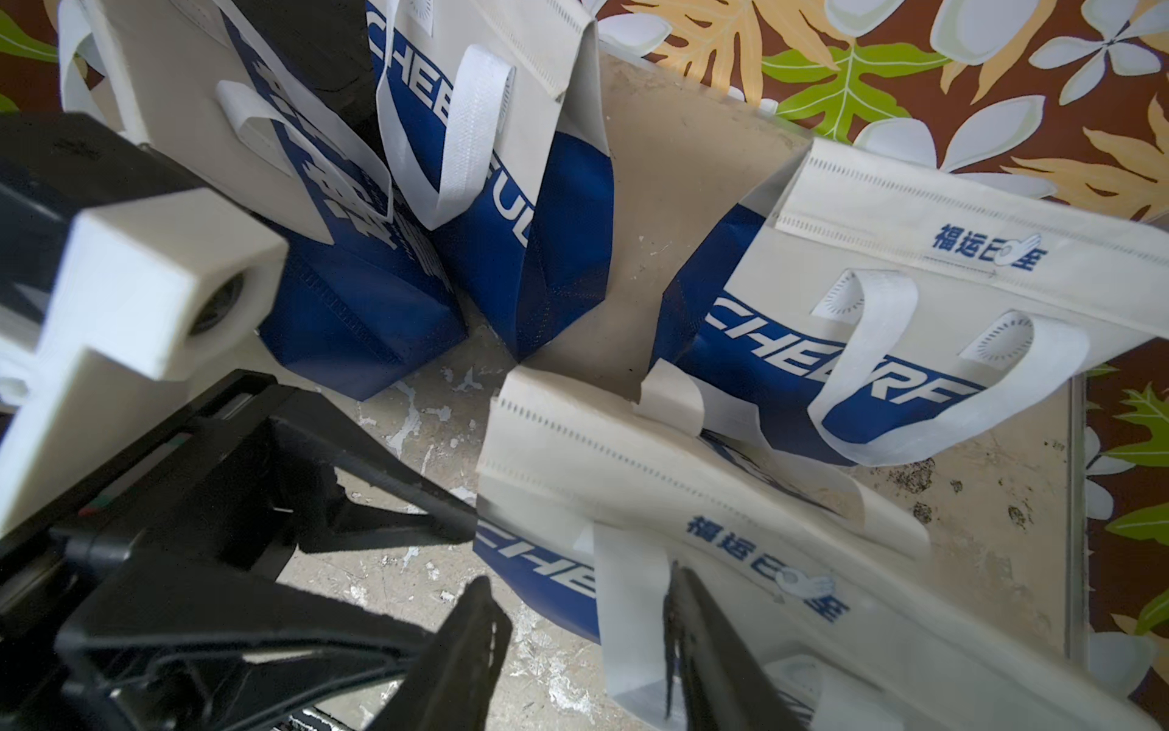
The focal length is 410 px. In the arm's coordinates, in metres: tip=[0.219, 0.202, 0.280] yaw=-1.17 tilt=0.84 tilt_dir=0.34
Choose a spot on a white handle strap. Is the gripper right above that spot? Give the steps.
White handle strap: pixel (245, 108)
Going straight down, the gripper lands at: (558, 553)
Gap right in the picture ≈ -0.148 m
Gap up in the picture ≈ 0.172 m
Picture right, in the arm's axes = (cos(yaw), sin(yaw)) = (cos(-1.17), sin(-1.17)) = (0.390, -0.921)
Picture up, in the arm's axes = (-sin(yaw), cos(yaw)) = (0.921, 0.390)
Move = gap right × picture right + gap up × picture up = -0.148 × (0.390, -0.921) + 0.172 × (0.921, 0.390) = (0.101, 0.203) m
New position = tip + move = (0.219, 0.202) + (0.101, 0.203) = (0.320, 0.405) m
Length of the move = √(0.101² + 0.203²) = 0.227 m
Lined up (within 0.02 m)? 0.227 ≥ 0.02, so no
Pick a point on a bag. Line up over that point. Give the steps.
Bag: pixel (489, 67)
Going straight down, the gripper lands at: (558, 553)
Gap right in the picture ≈ -0.045 m
Gap up in the picture ≈ 0.208 m
Picture right, in the arm's axes = (cos(yaw), sin(yaw)) = (cos(-1.17), sin(-1.17)) = (0.390, -0.921)
Picture up, in the arm's axes = (-sin(yaw), cos(yaw)) = (0.921, 0.390)
Move = gap right × picture right + gap up × picture up = -0.045 × (0.390, -0.921) + 0.208 × (0.921, 0.390) = (0.174, 0.123) m
New position = tip + move = (0.219, 0.202) + (0.174, 0.123) = (0.393, 0.325) m
Length of the move = √(0.174² + 0.123²) = 0.213 m
Lined up to begin with (within 0.02 m)? 0.213 ≥ 0.02, so no
